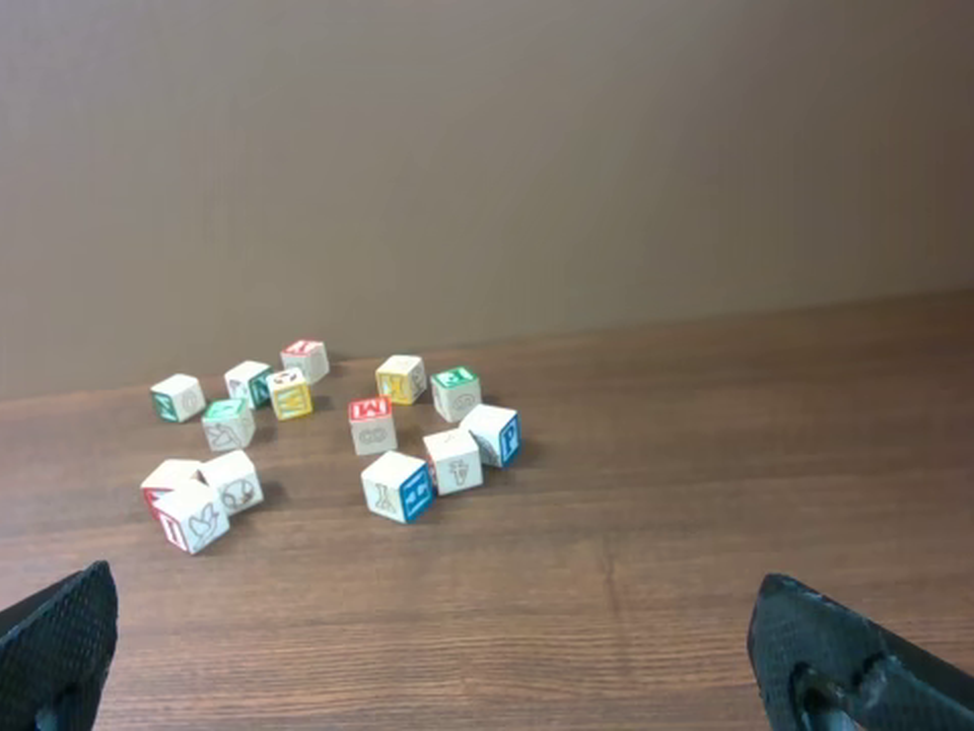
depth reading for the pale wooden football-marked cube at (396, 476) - 0.404 m
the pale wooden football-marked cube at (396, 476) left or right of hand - Left
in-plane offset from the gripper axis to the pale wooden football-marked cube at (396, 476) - Left: 0.025 m, down: 0.159 m
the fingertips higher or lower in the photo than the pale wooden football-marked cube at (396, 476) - Lower
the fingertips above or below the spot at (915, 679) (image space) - Above
